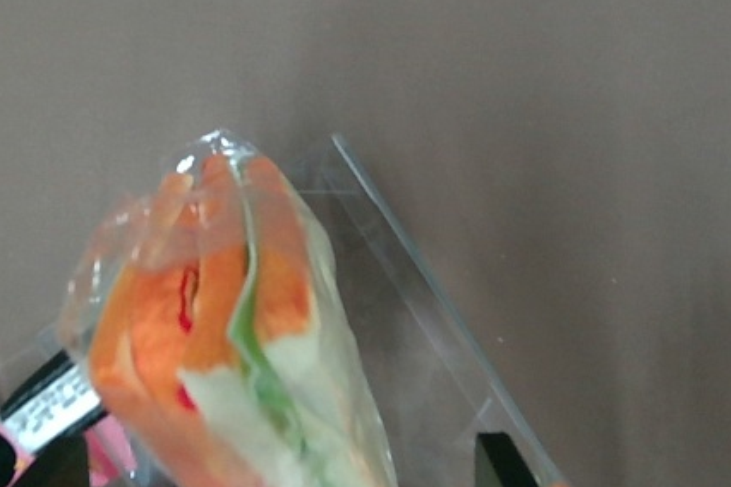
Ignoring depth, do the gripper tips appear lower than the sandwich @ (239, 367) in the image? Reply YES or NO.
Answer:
YES
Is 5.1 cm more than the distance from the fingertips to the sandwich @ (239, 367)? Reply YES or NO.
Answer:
YES
